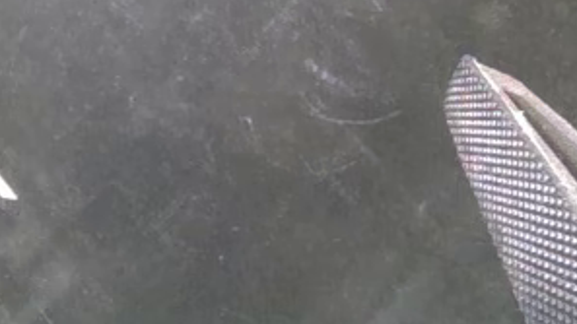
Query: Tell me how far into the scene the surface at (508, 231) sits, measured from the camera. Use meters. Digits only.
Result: 0.118
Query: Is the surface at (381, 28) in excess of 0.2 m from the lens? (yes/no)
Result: yes
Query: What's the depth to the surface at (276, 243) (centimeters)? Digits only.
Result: 24.0
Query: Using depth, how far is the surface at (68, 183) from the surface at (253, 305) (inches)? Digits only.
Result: 3.4
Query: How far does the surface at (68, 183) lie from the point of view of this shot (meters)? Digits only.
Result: 0.244
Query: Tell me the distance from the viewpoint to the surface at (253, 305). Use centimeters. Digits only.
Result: 23.7
